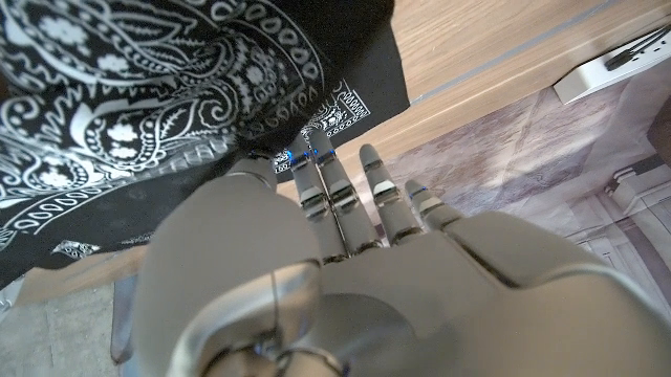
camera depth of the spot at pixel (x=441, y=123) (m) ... 0.45
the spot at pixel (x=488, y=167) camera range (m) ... 0.50
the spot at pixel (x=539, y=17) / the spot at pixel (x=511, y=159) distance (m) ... 0.32
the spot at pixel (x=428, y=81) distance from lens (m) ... 0.27
